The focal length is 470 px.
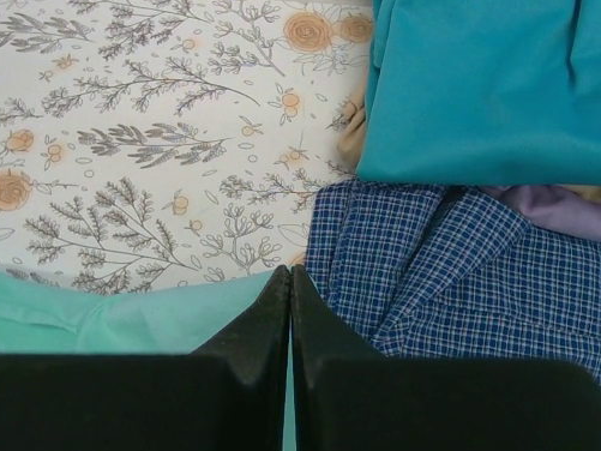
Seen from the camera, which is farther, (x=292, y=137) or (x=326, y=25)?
(x=326, y=25)

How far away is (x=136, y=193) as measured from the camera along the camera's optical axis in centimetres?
33.0

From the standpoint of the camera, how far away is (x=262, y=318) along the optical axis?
9.9cm

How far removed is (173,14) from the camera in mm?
374

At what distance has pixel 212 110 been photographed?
35.3 centimetres

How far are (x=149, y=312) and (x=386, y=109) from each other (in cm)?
18.9

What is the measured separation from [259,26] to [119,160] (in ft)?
0.511

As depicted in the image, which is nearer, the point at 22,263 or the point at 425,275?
the point at 425,275

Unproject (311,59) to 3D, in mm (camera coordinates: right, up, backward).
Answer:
(8, 133, -373)

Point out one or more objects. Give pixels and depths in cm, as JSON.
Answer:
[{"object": "blue check shirt", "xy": [486, 318], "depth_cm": 30.3}]

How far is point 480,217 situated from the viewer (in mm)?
299

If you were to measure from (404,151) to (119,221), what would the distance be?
19.7 cm

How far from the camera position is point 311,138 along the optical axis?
0.354 metres

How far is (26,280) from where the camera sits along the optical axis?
0.307 meters

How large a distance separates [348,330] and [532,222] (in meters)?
0.269

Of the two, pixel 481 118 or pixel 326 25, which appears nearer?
pixel 481 118

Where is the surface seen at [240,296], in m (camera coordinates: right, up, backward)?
(-0.038, -0.044, -0.295)

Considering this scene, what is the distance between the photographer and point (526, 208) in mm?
312
